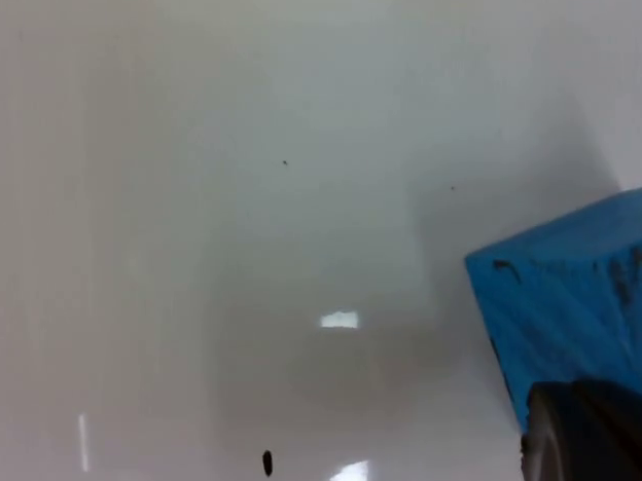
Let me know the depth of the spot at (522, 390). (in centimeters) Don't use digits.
fifteen centimetres
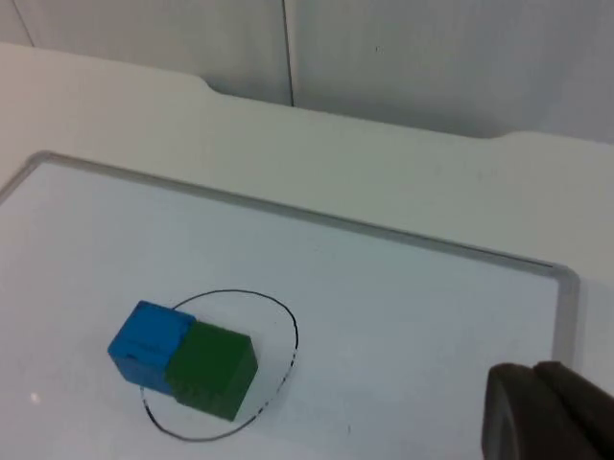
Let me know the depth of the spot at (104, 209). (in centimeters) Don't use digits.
sixty centimetres
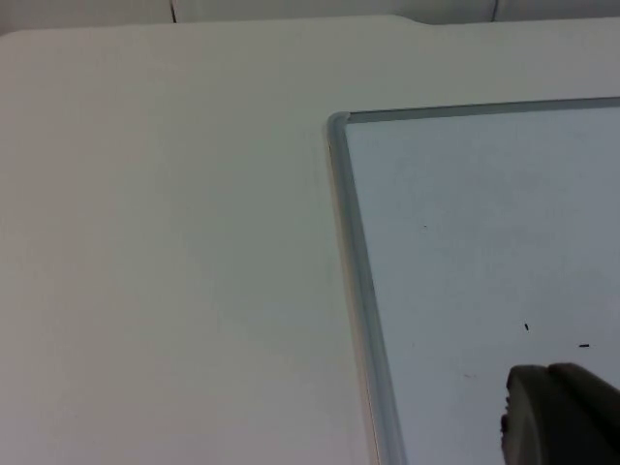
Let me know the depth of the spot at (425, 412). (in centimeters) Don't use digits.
forty centimetres
